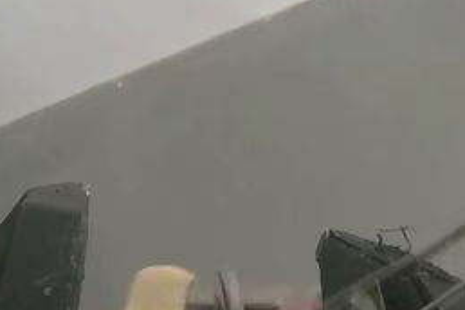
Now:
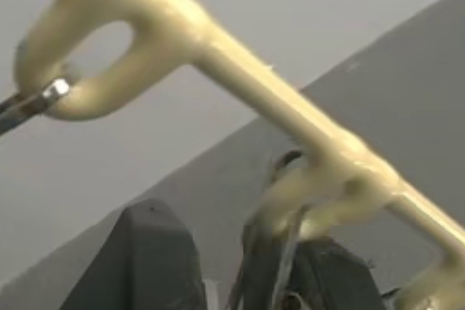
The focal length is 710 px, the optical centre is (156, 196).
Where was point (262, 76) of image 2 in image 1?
moved
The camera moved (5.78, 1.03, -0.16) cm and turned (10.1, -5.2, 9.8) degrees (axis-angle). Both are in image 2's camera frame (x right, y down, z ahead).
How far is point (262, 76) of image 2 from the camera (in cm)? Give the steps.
In image 1: it moved, so can't triangulate
Depth: about 7.9 cm
